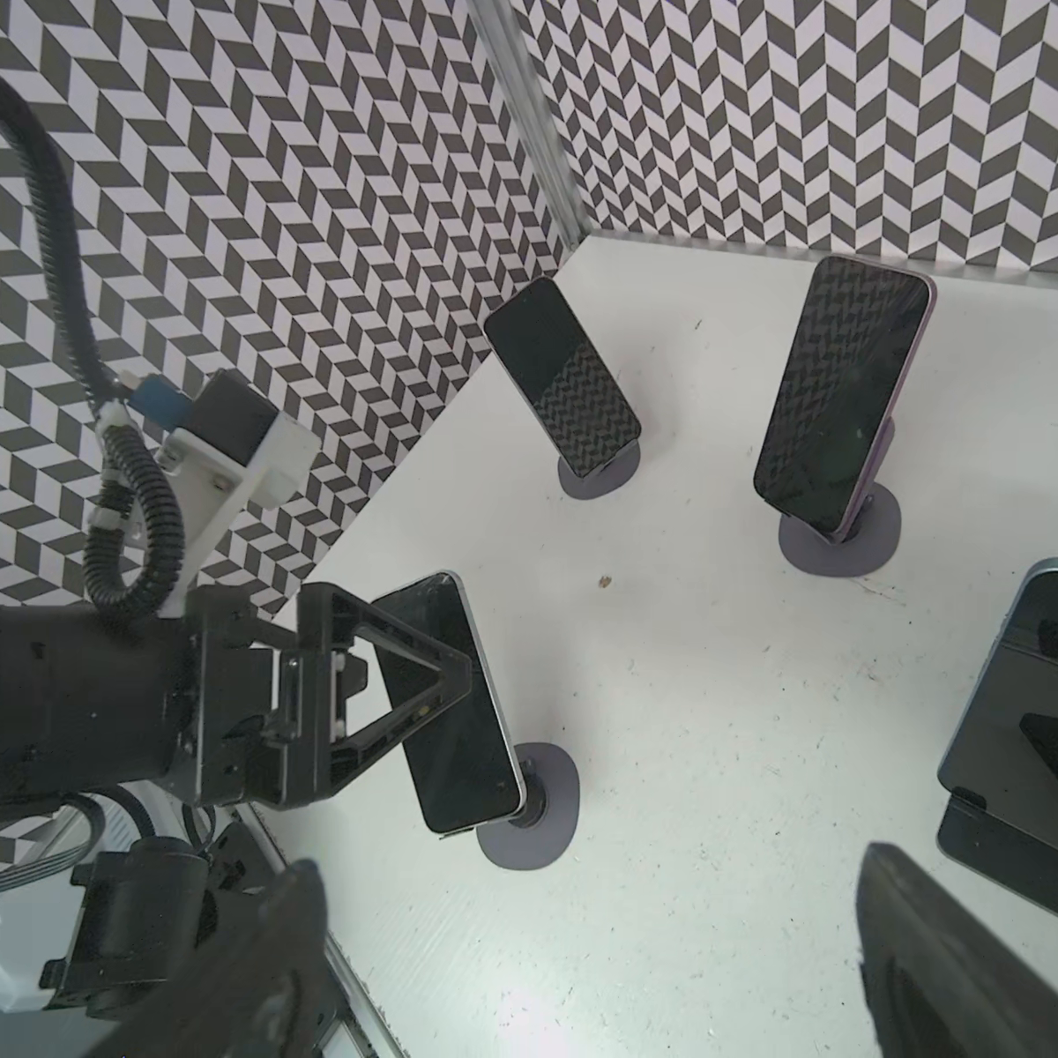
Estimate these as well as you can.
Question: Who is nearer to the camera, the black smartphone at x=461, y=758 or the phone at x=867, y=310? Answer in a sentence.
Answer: That's the phone.

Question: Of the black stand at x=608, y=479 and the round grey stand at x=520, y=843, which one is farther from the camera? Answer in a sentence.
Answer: The black stand, it's more distant.

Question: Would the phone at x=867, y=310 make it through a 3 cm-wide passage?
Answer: no

